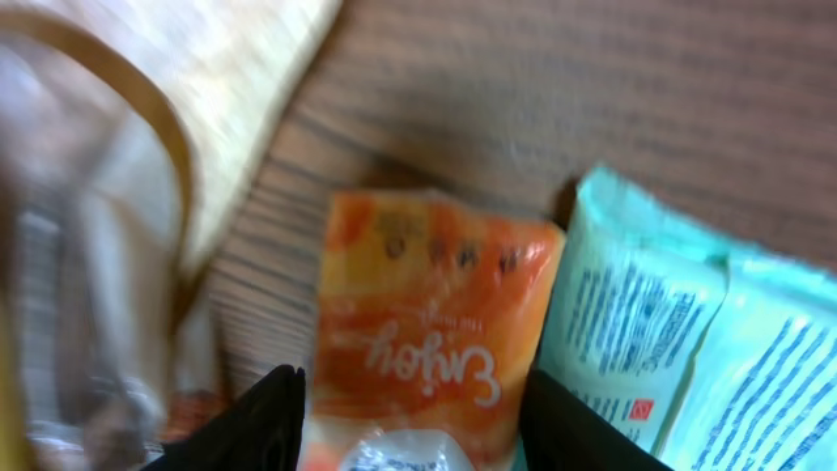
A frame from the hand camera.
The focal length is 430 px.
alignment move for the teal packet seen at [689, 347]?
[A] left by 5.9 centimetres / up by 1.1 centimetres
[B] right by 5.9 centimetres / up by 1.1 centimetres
B
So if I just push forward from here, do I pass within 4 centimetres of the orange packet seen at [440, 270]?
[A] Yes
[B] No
A
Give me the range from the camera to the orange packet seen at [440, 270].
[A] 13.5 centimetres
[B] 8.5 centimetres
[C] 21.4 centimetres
B
